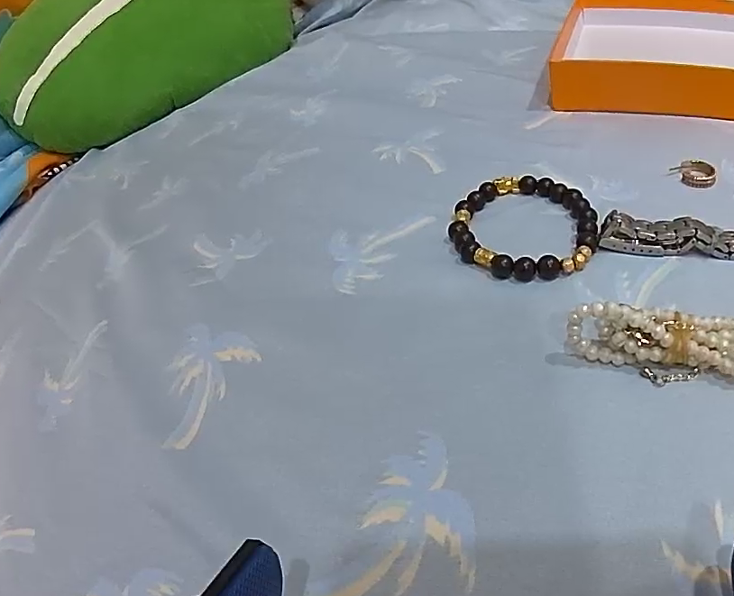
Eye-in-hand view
Operator: what depth is the point at x=705, y=398 at
Use inches.
Robot: about 5.1 inches
Operator: Tell me the distance from the viewpoint to the point at x=60, y=419. Use inches.
Robot: about 8.3 inches
Operator: What's the distance from my viewpoint to the point at x=725, y=77? Use inches.
Robot: about 9.3 inches
